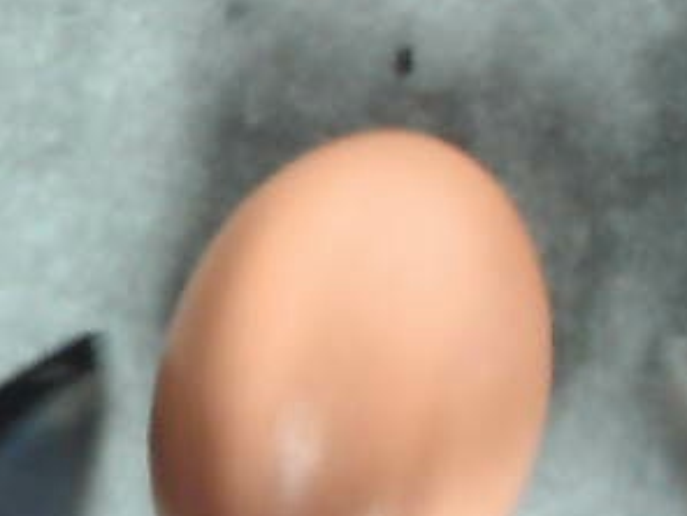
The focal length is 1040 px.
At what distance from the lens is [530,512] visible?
0.143 m

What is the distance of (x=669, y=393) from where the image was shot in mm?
131

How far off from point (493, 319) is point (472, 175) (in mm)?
16

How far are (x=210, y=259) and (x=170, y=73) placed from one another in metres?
0.034

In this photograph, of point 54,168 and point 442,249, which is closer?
point 442,249

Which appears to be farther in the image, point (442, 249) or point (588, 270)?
point (588, 270)

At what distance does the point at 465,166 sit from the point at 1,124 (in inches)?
2.74

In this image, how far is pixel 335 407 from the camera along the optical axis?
0.110 metres

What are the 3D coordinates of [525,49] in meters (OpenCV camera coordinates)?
(0.024, -0.027, 0.135)

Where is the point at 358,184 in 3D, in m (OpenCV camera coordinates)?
(0.002, -0.008, 0.113)

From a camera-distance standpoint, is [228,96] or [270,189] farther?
[228,96]

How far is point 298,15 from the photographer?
0.139 m

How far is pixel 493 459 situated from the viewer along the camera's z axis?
114mm

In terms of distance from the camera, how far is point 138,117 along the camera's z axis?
0.145m

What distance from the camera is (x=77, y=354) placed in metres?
0.126

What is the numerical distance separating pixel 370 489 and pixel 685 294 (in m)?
0.052

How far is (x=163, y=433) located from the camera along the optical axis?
0.119 metres

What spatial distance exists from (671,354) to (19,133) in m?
0.093

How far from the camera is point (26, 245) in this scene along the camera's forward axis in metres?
0.150

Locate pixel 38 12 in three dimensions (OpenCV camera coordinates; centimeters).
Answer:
(-4.2, -3.4, 14.5)

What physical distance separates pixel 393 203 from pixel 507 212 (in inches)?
0.58
